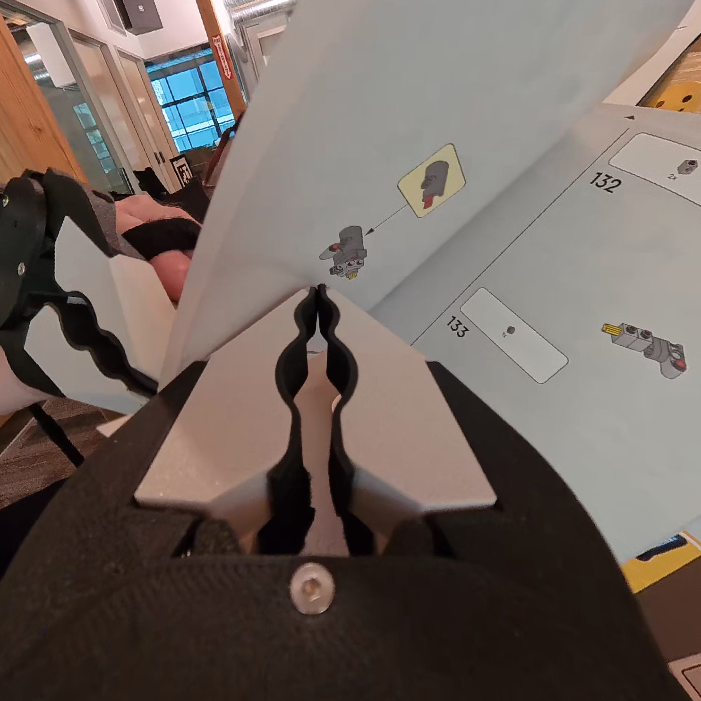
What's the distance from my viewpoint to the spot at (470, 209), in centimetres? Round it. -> 17
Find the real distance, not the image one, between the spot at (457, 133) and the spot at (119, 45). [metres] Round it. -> 6.31
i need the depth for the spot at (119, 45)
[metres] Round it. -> 4.25
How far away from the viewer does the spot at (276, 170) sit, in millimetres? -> 92
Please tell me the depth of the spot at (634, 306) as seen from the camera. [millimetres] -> 174
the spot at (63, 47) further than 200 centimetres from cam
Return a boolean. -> true
